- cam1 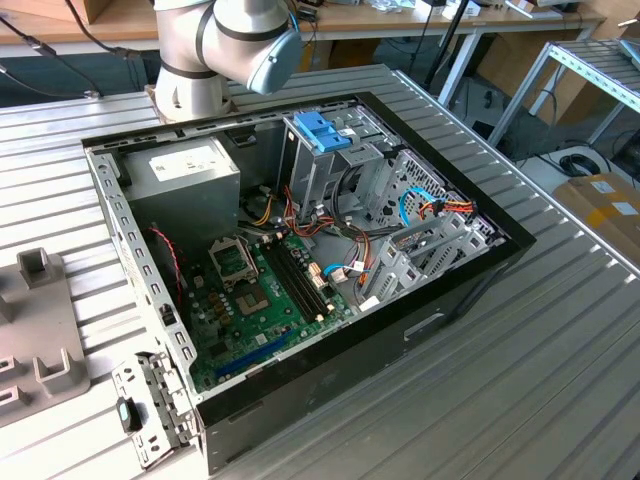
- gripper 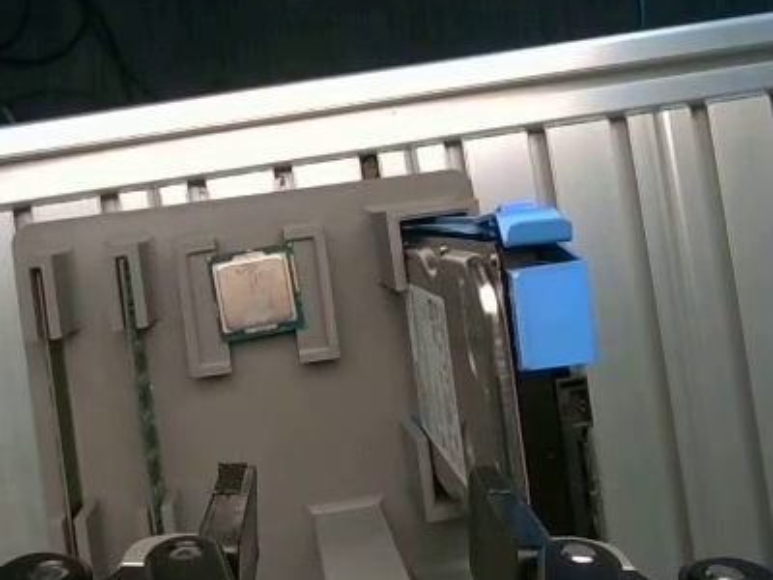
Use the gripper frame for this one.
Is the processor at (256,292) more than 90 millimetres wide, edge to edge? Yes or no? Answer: no
